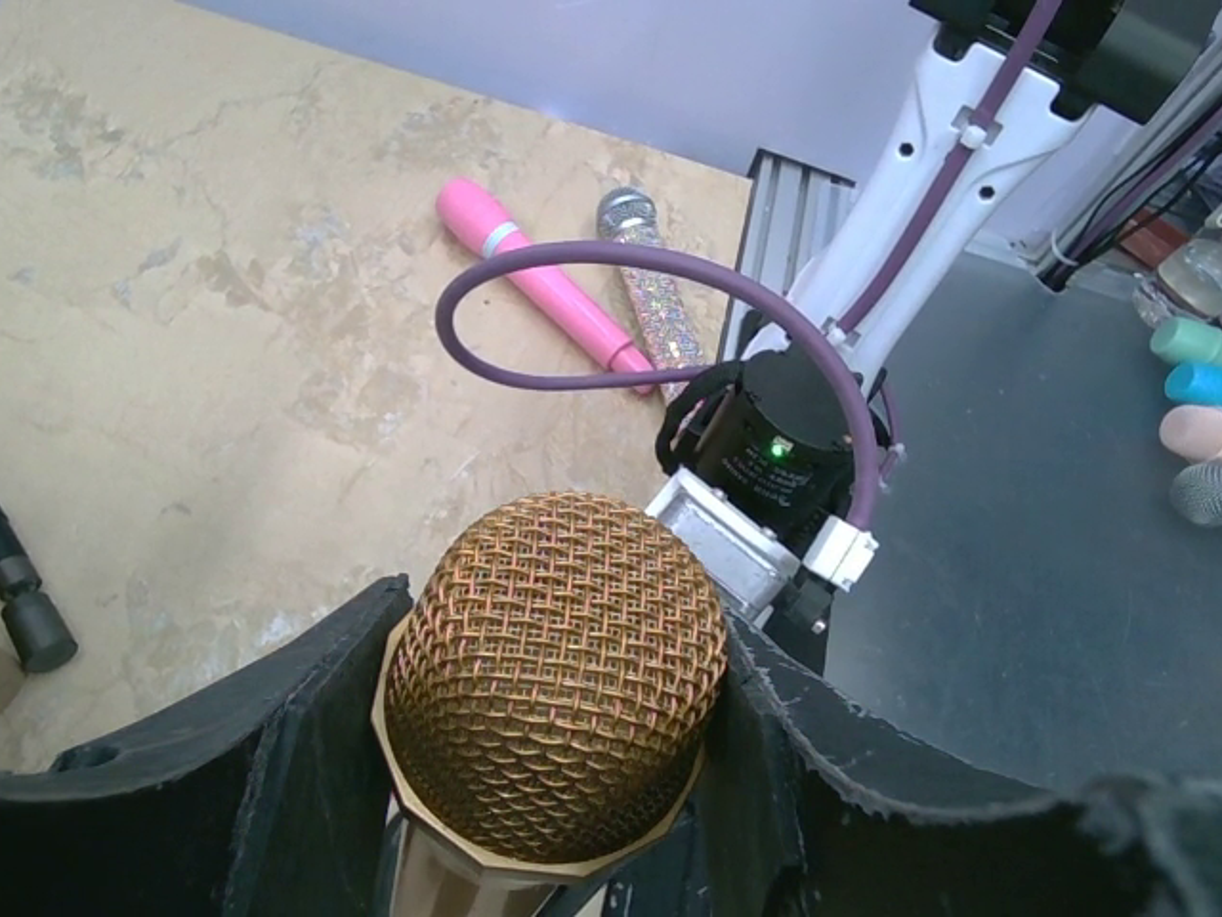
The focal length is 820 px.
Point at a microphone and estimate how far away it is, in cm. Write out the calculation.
Position in the image: (550, 669)
Edge pixels: (375, 704), (713, 704)
Span in pixels = 713 - 375 = 338 px
Physical span ~ 4.3 cm
Distance from the camera = focal length * physical span / span in pixels = 820 * 4.3 / 338 = 10.4 cm
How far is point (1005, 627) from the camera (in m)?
0.60
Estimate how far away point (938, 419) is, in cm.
68.1
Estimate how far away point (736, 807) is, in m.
0.03
